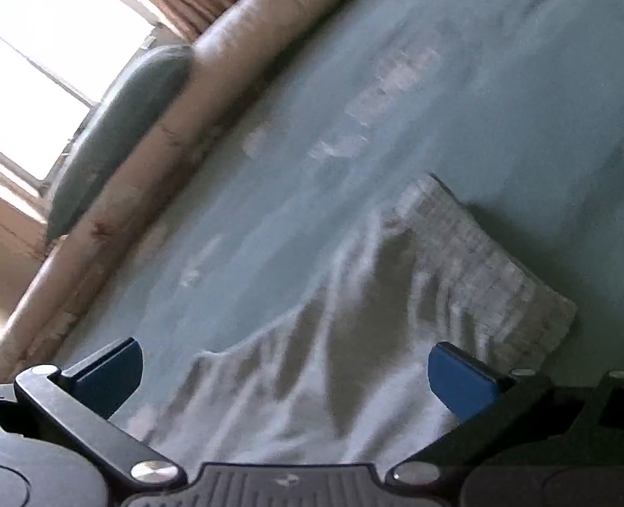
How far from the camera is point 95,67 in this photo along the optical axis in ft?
7.516

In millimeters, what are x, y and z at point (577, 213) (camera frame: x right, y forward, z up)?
(150, 218, 22)

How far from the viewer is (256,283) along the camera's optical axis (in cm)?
46.7

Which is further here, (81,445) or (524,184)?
(524,184)

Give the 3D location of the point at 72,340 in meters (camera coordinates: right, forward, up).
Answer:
(-0.657, 1.087, -0.246)

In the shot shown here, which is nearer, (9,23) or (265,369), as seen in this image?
(265,369)

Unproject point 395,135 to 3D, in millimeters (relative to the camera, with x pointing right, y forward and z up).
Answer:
(82, 420, 115)

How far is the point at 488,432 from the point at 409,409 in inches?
6.58

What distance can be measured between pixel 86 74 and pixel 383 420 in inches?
108.33

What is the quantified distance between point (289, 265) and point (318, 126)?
0.248 m

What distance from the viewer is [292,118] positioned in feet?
2.277

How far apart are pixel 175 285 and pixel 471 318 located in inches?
21.82

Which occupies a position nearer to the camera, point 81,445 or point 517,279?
point 81,445

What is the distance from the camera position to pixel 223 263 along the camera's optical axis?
0.568 meters

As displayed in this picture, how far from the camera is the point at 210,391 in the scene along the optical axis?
389 millimetres

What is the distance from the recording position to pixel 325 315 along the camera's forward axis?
307mm

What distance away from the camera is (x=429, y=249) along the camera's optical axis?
0.243 m

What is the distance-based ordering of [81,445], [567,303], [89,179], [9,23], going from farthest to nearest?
[9,23], [89,179], [567,303], [81,445]

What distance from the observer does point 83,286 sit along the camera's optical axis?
1.149m

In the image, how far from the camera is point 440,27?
47.2 cm

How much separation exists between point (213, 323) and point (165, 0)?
7.171 ft

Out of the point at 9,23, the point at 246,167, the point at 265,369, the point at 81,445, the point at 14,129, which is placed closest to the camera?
the point at 81,445

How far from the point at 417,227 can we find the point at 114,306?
83.7 cm
